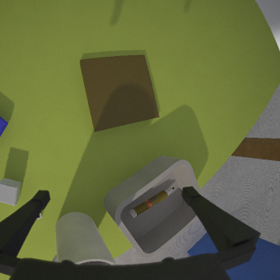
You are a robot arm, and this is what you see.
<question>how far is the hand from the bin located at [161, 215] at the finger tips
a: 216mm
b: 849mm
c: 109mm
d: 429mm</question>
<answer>a</answer>
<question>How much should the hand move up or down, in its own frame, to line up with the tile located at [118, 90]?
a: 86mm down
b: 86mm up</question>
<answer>b</answer>
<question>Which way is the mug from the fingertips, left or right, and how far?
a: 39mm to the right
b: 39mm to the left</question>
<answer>b</answer>
